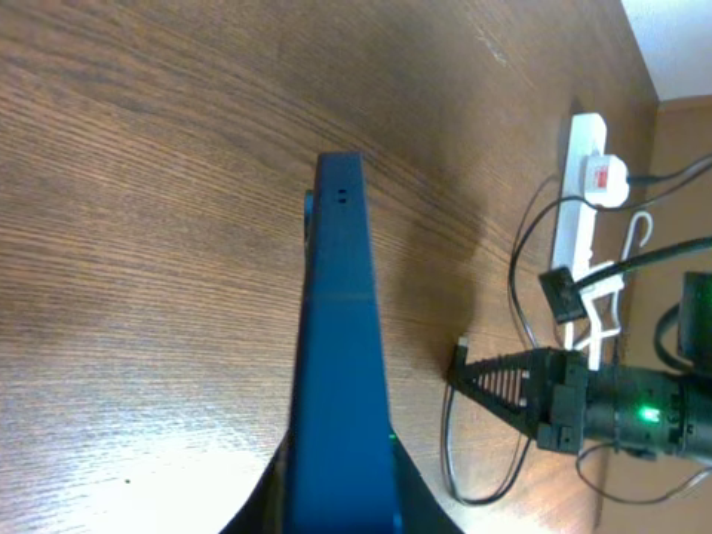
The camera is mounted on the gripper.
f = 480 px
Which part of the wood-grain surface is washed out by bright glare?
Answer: The lower left part of the surface is washed out by bright glare.
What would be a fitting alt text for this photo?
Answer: A tall blue object stands out over a dark wood-grain surface, with a white power strip, cables and a black robotic gripper to the right.
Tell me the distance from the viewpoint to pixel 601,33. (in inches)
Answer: ~24.3 inches
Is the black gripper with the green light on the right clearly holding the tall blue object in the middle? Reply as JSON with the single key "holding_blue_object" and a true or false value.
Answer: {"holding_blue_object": false}
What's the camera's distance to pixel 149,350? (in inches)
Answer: ~8.1 inches
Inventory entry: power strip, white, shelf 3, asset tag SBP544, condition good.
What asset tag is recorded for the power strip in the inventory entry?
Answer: The asset tag recorded for the power strip is SBP544.
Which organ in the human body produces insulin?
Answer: Insulin is produced by the pancreas.
